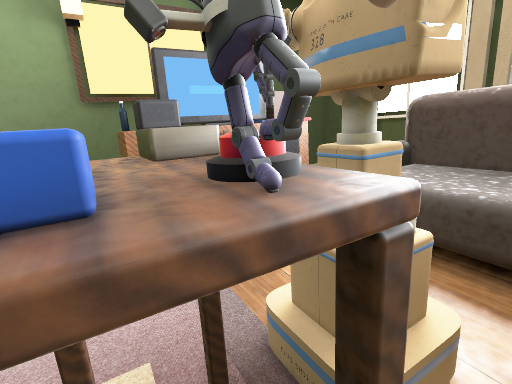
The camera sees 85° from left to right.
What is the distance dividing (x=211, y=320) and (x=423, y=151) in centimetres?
232.0

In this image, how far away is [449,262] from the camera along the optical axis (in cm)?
161.0

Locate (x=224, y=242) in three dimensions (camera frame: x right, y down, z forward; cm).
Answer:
(-1.8, 2.8, 15.6)

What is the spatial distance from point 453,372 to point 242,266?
1.100m

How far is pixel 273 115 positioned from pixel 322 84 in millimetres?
2543

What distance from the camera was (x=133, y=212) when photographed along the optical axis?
198 millimetres

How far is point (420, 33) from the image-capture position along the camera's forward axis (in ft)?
1.916

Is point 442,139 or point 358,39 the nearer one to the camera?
point 358,39

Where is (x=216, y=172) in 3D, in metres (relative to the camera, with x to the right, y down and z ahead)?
(-0.041, -0.020, 0.292)

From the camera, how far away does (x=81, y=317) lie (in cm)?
12.5

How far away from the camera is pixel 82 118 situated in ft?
10.454

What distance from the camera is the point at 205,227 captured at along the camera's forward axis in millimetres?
159

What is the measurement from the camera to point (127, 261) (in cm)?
13.3

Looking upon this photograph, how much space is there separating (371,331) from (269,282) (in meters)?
1.313

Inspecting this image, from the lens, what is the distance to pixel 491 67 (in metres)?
2.894

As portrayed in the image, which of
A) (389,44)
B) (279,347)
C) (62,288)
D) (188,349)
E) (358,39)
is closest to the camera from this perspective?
(62,288)

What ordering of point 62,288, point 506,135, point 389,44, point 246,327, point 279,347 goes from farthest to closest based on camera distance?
point 506,135 → point 246,327 → point 279,347 → point 389,44 → point 62,288

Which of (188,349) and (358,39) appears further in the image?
(188,349)

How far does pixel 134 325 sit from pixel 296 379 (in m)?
0.717

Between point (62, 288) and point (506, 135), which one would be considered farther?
point (506, 135)

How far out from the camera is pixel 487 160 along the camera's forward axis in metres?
2.000

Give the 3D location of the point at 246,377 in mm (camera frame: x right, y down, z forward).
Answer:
(-32, 618, 933)

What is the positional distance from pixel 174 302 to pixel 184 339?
111.9 cm
